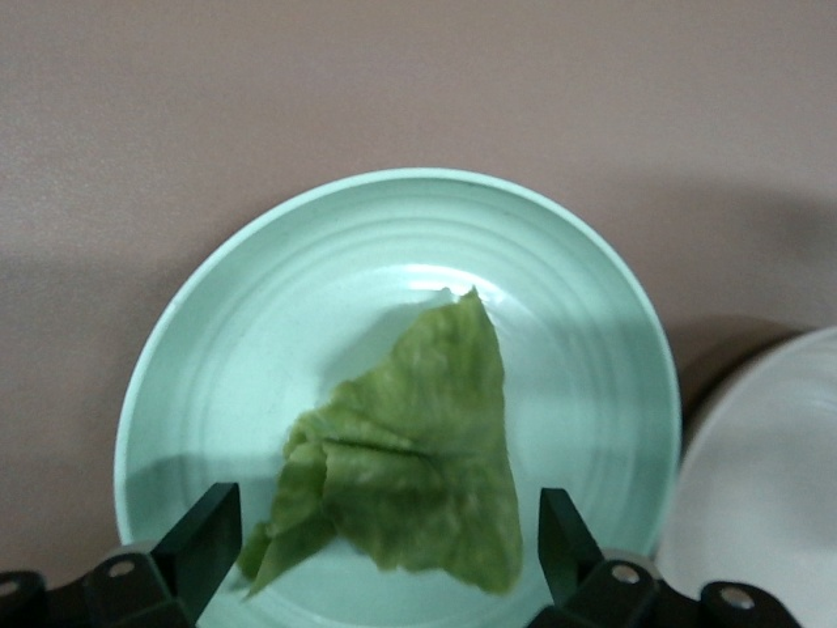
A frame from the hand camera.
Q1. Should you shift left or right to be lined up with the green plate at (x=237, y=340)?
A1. left

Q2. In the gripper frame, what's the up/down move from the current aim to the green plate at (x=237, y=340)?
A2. up: 54 millimetres

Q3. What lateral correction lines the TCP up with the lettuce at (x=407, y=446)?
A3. right: 5 millimetres

